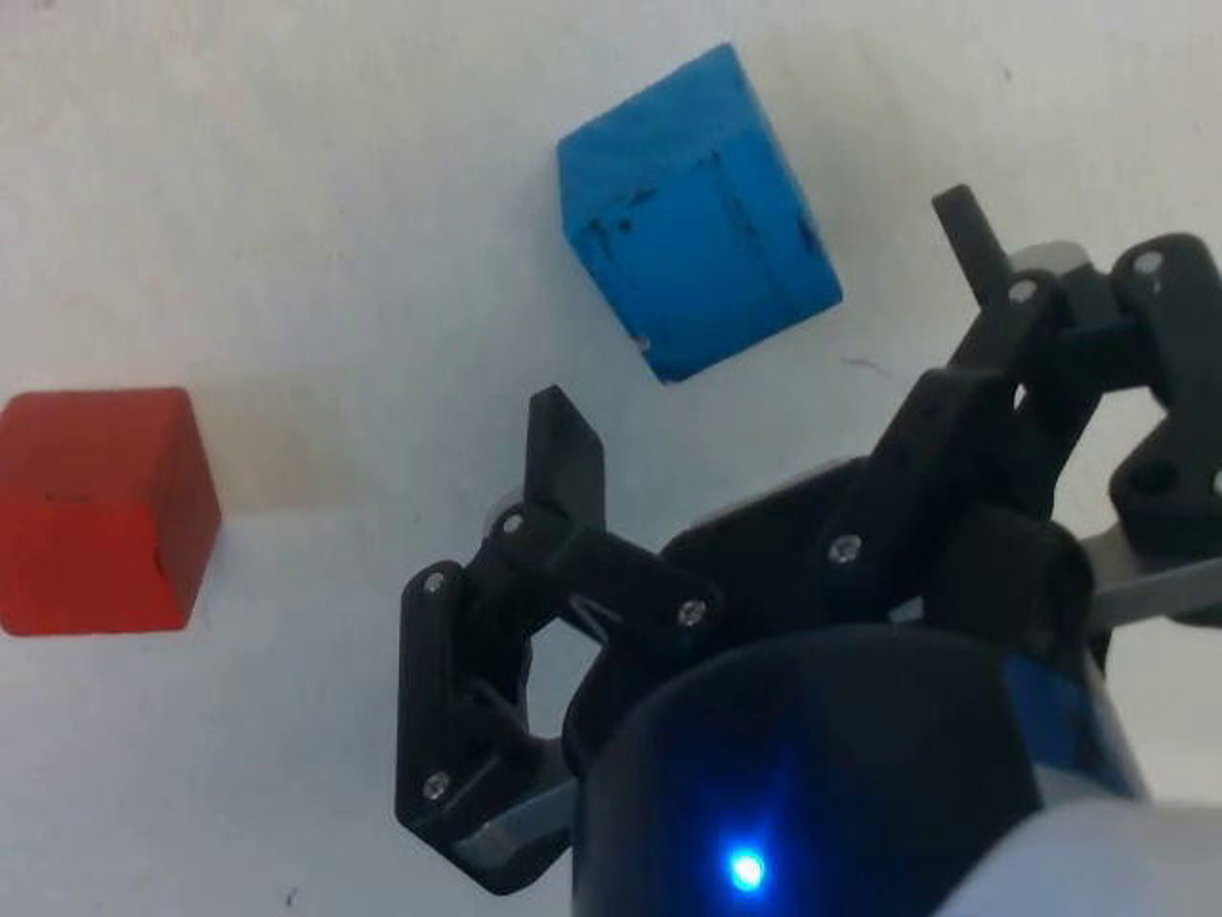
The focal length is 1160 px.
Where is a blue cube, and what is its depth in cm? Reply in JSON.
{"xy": [697, 211], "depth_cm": 25.2}
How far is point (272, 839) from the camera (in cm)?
46.9
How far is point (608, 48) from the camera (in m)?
0.278
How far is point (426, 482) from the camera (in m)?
0.358
